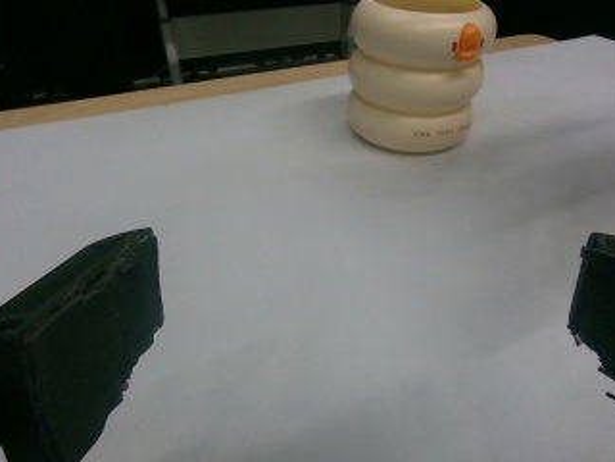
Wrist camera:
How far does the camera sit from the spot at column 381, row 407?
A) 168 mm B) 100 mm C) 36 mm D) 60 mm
A
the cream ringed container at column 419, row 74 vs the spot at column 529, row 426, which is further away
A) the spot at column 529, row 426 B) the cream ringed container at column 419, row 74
B
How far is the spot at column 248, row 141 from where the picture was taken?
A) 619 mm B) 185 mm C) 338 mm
C
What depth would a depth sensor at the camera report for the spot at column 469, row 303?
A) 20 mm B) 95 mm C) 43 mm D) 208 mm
D
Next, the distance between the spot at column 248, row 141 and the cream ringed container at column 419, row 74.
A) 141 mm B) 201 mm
A
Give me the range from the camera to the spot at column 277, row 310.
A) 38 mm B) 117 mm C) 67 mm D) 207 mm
D
